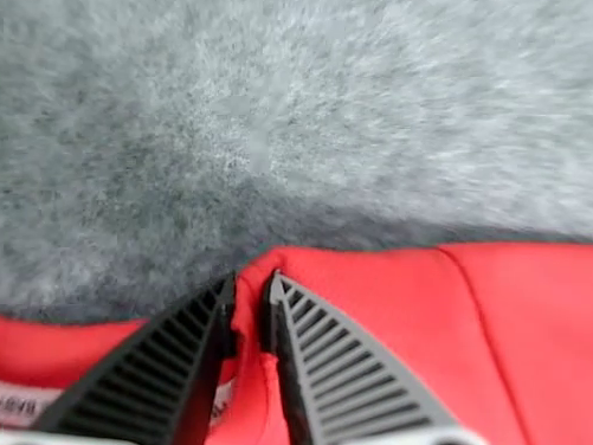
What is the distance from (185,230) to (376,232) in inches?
2.09

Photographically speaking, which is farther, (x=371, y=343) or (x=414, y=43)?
(x=414, y=43)

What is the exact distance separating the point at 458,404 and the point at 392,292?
3.4 centimetres

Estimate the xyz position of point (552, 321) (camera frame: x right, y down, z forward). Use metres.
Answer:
(0.067, 0.026, 0.144)

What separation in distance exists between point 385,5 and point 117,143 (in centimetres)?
8.1

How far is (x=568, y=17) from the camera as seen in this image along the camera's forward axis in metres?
0.145

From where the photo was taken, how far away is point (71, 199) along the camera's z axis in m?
0.146

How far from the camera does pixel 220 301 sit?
122mm

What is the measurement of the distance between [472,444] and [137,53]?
0.121 meters

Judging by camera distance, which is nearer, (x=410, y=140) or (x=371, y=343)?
(x=371, y=343)

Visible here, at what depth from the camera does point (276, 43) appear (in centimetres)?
14.3

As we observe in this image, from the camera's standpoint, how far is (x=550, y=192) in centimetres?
14.9

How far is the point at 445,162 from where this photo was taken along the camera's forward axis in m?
0.148

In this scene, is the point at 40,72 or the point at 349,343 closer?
the point at 349,343

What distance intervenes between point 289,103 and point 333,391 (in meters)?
0.081

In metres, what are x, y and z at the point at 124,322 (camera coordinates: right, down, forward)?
(-0.048, 0.028, 0.147)

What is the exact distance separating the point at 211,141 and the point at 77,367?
0.069m

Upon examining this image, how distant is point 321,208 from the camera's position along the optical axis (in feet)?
0.484

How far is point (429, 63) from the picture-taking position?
0.476ft

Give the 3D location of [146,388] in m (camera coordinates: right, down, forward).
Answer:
(-0.026, 0.029, 0.093)

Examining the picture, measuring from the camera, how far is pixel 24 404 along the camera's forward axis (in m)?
0.136
